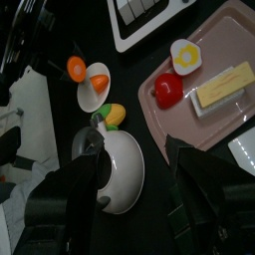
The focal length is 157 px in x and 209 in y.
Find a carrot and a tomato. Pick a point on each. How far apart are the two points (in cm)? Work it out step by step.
Carrot: at (98, 82), depth ≈ 37.1 cm
Tomato: at (168, 90), depth ≈ 28.2 cm
Difference in the image plane ≈ 14.8 cm
Depth difference = 37.1 - 28.2 = 8.9 cm
Straight-line distance = √(difference in the image plane² + depth difference²) = √(14.8² + 8.9²) = 17.3 cm
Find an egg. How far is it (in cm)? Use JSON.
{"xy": [184, 55], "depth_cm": 27.7}
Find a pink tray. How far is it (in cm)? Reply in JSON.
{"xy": [224, 119], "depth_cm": 25.0}
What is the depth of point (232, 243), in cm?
6.6
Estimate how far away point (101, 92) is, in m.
0.38
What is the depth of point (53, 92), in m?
0.47
